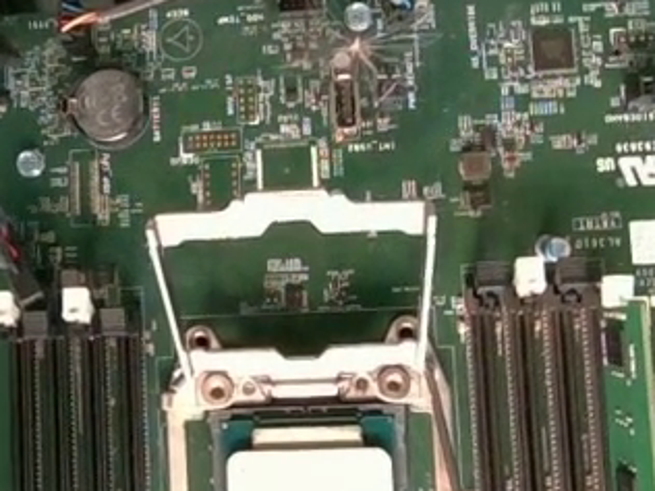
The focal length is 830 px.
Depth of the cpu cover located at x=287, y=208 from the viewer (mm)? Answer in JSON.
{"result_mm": 170}
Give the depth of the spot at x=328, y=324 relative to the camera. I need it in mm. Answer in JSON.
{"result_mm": 225}
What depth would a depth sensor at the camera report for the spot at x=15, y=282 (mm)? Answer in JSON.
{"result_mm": 202}
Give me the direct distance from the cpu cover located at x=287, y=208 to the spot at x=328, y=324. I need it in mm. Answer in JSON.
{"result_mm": 63}
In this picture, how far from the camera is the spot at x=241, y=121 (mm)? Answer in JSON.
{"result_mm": 227}
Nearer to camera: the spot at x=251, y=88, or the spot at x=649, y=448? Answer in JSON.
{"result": "spot at x=649, y=448"}
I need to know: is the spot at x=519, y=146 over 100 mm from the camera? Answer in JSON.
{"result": true}
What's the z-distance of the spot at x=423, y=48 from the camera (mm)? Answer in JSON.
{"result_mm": 228}
